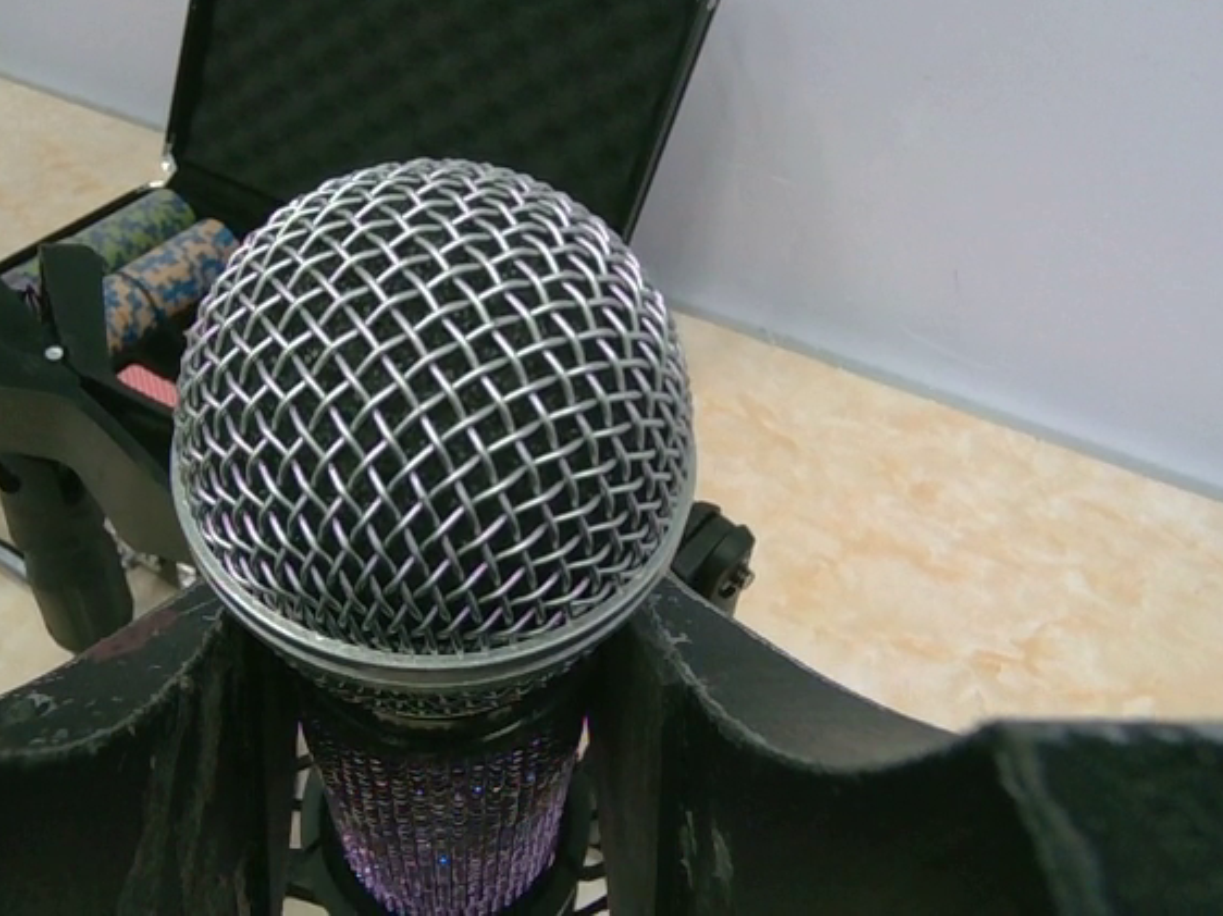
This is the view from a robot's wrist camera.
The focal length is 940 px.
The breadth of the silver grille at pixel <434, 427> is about 49 millimetres.
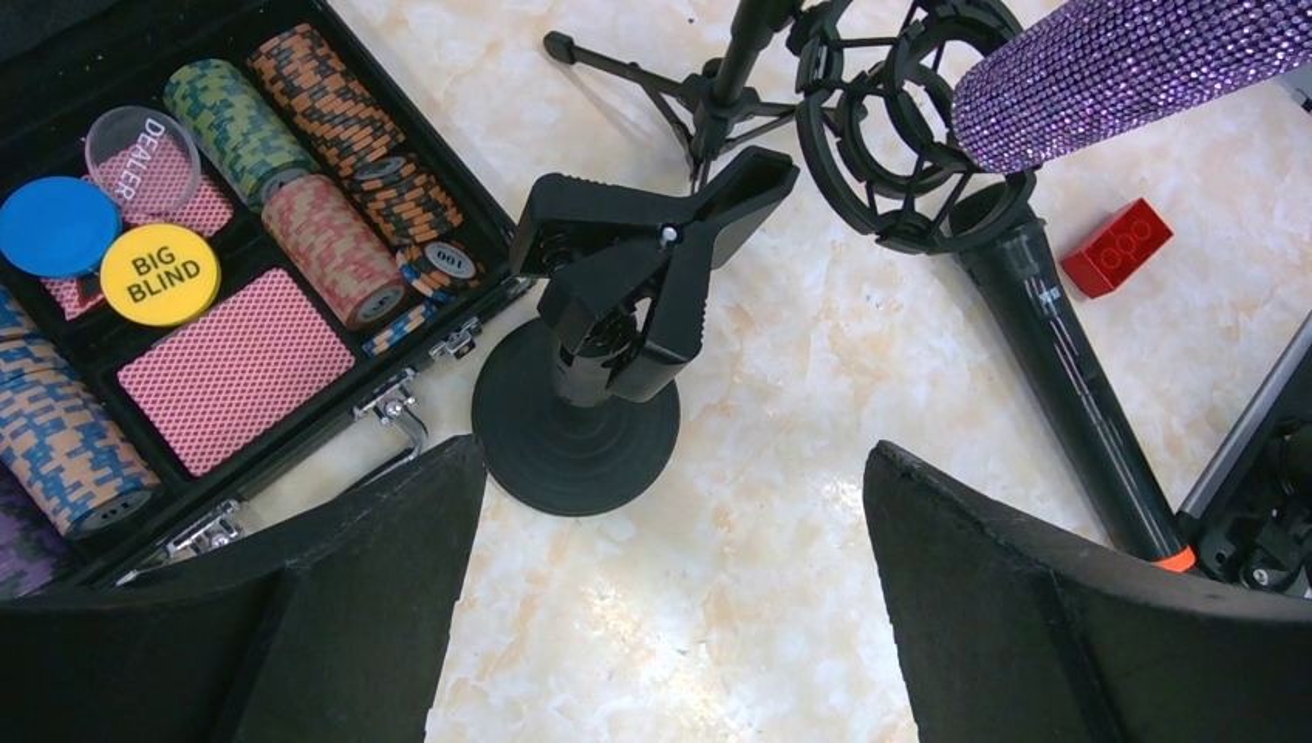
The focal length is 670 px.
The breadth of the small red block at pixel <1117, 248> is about 34 millimetres.
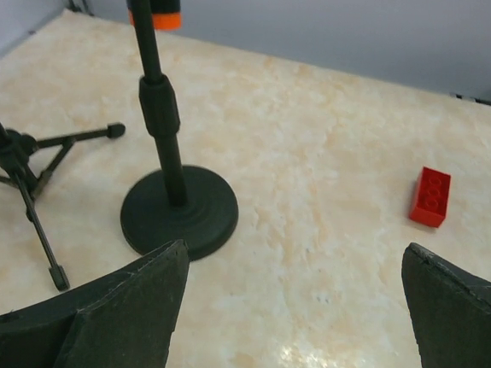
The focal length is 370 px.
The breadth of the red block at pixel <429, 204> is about 34 millimetres.
